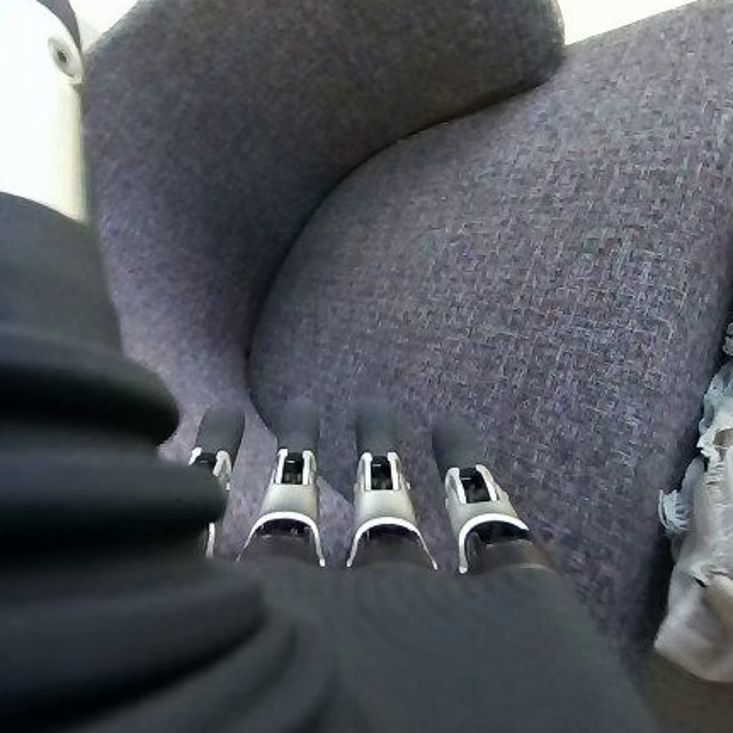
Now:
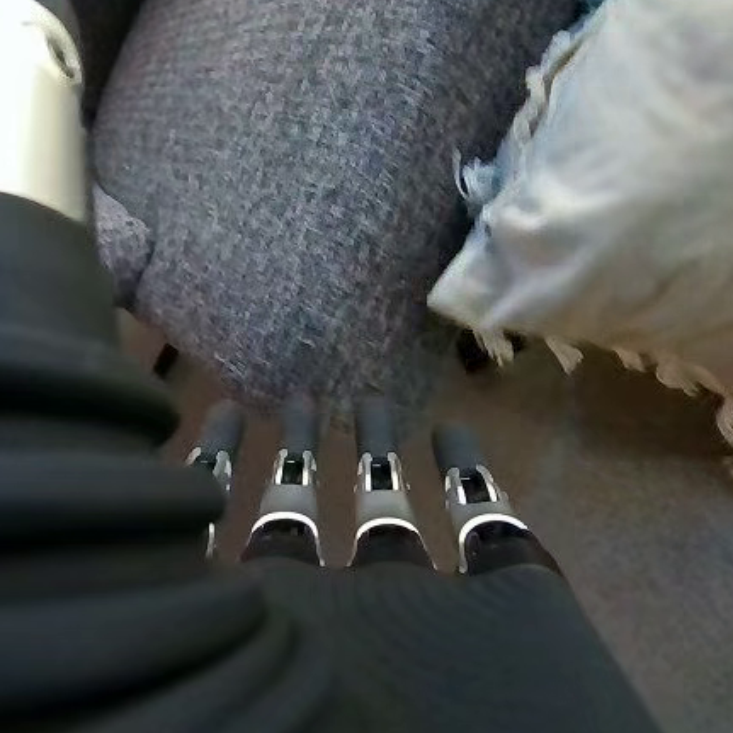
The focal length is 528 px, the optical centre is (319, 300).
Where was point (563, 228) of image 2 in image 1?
out of view
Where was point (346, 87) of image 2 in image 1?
[562, 439]
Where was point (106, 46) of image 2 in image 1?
[257, 294]
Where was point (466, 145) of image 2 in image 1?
[668, 485]
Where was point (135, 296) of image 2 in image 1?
hidden
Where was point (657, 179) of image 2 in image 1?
out of view
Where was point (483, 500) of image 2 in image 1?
on the gripper
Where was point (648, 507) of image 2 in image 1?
out of view
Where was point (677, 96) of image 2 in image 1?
out of view
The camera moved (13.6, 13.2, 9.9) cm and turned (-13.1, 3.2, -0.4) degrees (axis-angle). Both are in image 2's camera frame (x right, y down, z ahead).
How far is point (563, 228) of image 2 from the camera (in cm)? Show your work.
Same point in image 1: out of view, so can't triangulate
Estimated depth ~ 26.2 cm
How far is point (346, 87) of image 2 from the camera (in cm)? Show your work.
Same point in image 1: (562, 439)
Lens distortion: small
With the camera's turn undone = (562, 439) rotated by (13.1, -3.2, 0.4) degrees = (519, 315)
Parallax in y = 315 - 87 = 228 px
Pixels from centre = 315 - 300 = 15 px
Depth = (focal length * move down - pixels from centre * move ahead) / parallax = (528 * 13.2 - 15 * 9.9) / 228 = (6969.6 - 148.5) / 228 = 6821.1 / 228 = 29.9 cm
